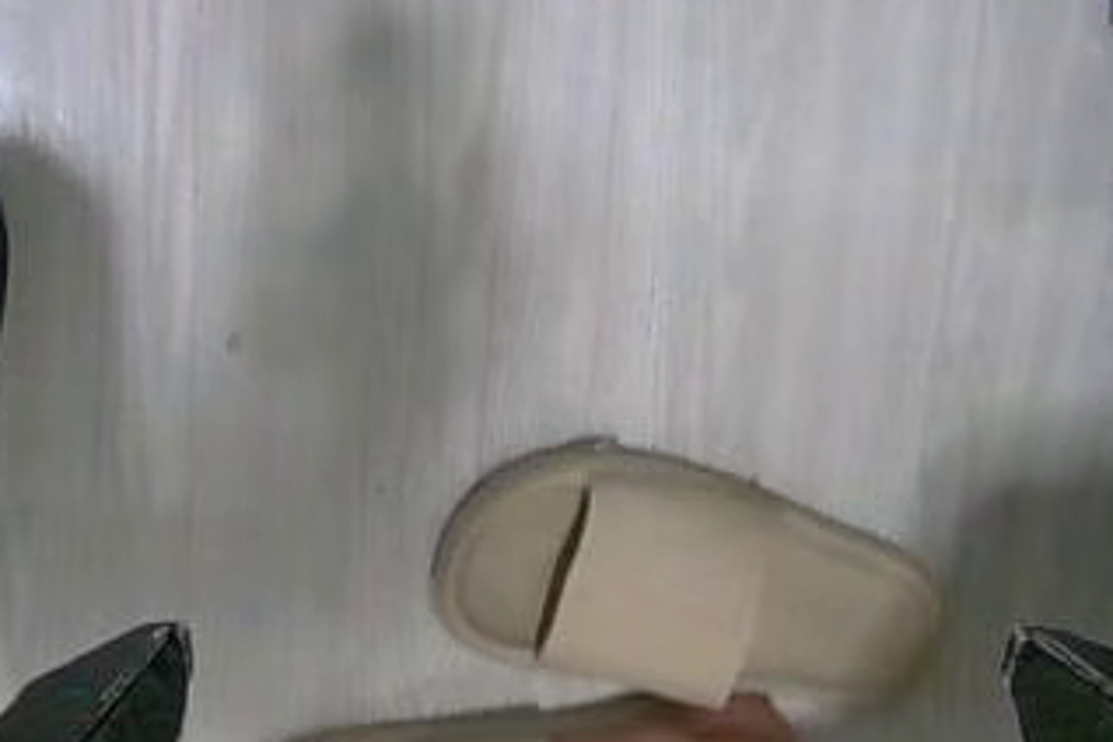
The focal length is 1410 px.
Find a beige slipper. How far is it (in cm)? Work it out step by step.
Pixel: (649, 572)
Opposite edges: (450, 525), (934, 640)
Size in pixels = sqrt((934 - 450)**2 + (640 - 525)**2) = 497 px
True size ~ 22.7 cm
Distance = focal length * true size / size in pixels = 1410 * 22.7 / 497 = 64.4 cm
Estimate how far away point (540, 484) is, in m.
0.58
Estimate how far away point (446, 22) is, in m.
0.58
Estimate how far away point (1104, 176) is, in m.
0.65
